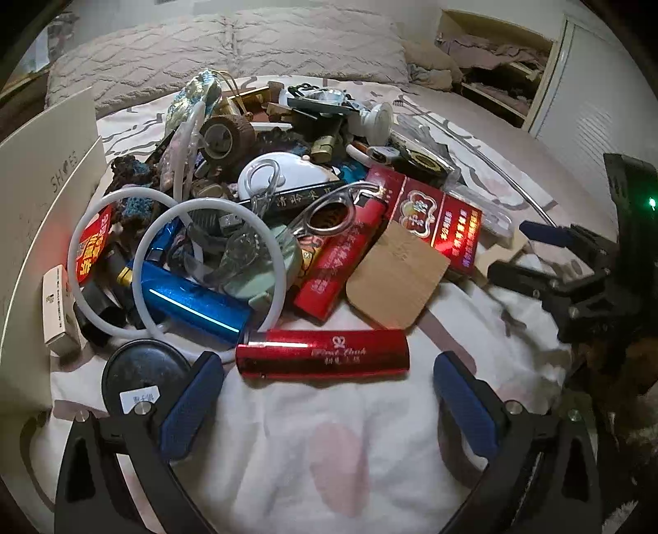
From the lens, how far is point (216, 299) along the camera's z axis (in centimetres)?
12.1

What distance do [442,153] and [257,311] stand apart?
232 millimetres

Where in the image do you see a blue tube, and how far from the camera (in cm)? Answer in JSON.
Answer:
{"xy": [193, 304], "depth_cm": 11.5}

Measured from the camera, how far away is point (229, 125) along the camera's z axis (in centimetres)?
14.7

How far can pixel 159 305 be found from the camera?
4.30 inches

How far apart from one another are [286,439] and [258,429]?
1.3cm

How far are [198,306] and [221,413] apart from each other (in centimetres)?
5.4

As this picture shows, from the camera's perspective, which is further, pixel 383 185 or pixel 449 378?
pixel 383 185

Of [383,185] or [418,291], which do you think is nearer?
[418,291]

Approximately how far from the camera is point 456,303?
0.457 feet

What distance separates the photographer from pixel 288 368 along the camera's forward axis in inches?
4.16

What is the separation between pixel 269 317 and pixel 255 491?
0.081 m

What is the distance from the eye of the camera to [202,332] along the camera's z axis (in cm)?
11.8

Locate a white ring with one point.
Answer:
(210, 263)

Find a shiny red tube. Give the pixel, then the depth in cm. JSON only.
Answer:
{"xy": [323, 358], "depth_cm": 10.7}

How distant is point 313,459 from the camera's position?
0.087 metres

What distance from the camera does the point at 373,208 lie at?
14.0 cm

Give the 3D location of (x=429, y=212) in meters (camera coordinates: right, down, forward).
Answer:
(0.067, -0.046, 0.152)

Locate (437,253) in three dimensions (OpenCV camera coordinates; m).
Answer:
(0.064, -0.017, 0.137)

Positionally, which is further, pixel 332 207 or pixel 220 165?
pixel 220 165
